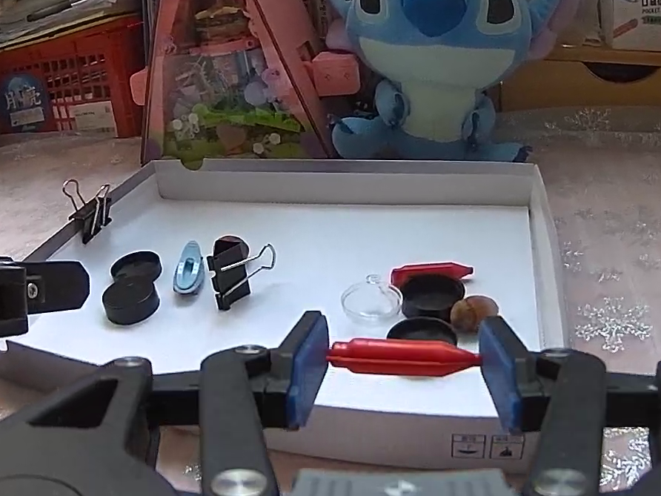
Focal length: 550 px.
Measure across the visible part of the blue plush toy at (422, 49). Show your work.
Physical size ≈ 18.3 cm
Edges: (336, 48), (547, 52)
Size in the image = √((547 − 336)² + (52 − 48)²) = 211 px
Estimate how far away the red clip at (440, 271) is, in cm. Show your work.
Physical size ≈ 4.6 cm
Edges: (391, 278), (471, 267)
Size in the image = √((471 − 391)² + (278 − 267)²) = 81 px
Depth = focal length × physical size ÷ size in the image = 550 × 4.6 ÷ 81 = 31.2 cm
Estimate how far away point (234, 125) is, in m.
0.461
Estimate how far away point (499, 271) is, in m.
0.315
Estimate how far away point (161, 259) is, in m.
0.325
